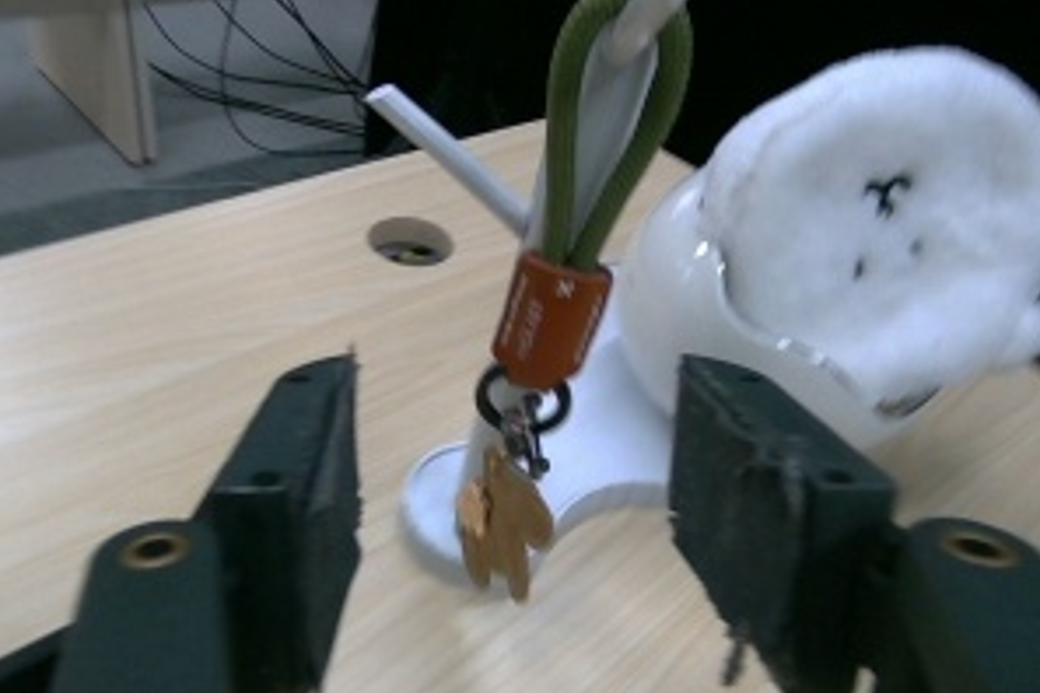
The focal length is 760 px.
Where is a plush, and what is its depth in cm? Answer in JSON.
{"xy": [884, 211], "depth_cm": 27.5}
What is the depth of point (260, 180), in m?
1.595
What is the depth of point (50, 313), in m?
0.338
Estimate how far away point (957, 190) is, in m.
0.279
